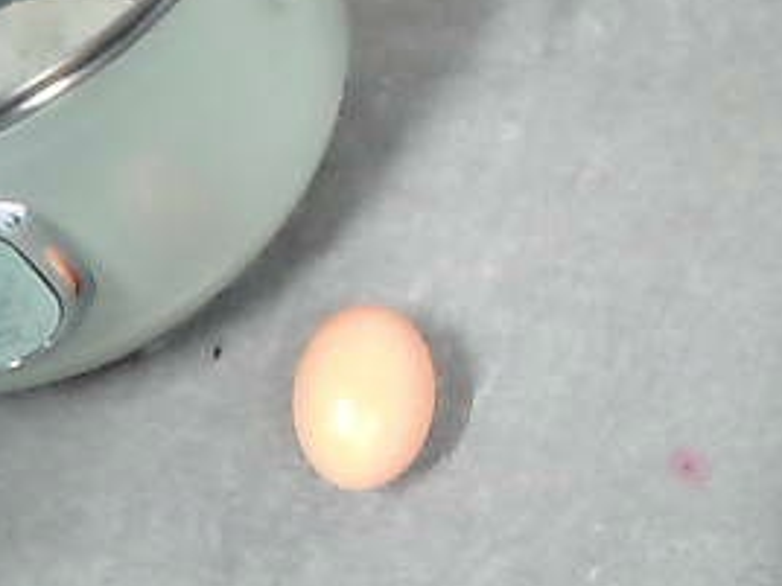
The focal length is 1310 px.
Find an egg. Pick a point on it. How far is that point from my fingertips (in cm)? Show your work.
Where the fingertips would meet: at (407, 555), depth ≈ 13.4 cm
Egg: at (369, 371), depth ≈ 38.9 cm
Ahead = object depth - fingertip depth = 38.9 - 13.4 = 25.5 cm
Right of the fingertips ≈ -1.2 cm
Down from the fingertips ≈ -0.5 cm
Straight-line distance = sqrt(ahead^2 + right^2 + down^2) = sqrt(25.5^2 + (-1.2)^2 + (-0.5)^2) = 25.5 cm
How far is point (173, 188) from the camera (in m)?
0.38
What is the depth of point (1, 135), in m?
0.33
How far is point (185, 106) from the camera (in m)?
0.36
